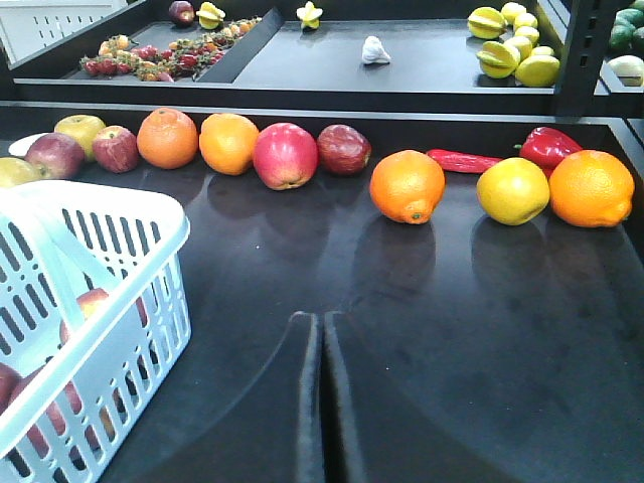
**How far ahead of the fingertips, in the direction they point, is the basket at column 76, row 435?**
17.1 centimeters.

**Need to align with the basket at column 76, row 435: what's my horizontal and vertical correction?**
16.8 centimeters left, 18.8 centimeters down.

